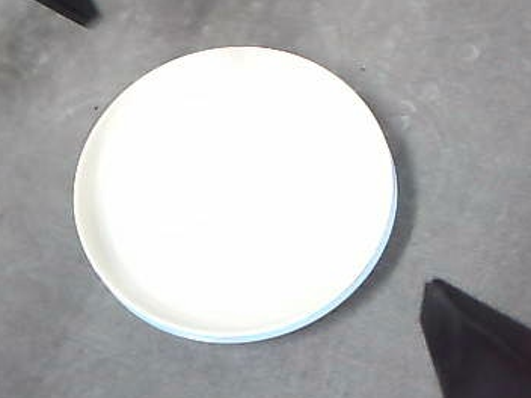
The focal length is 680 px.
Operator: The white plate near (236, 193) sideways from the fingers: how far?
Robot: right by 4.3 centimetres
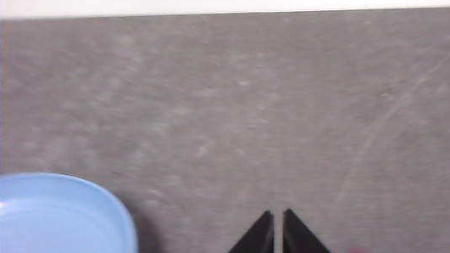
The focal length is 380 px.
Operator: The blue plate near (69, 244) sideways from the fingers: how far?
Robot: left by 14.2 centimetres
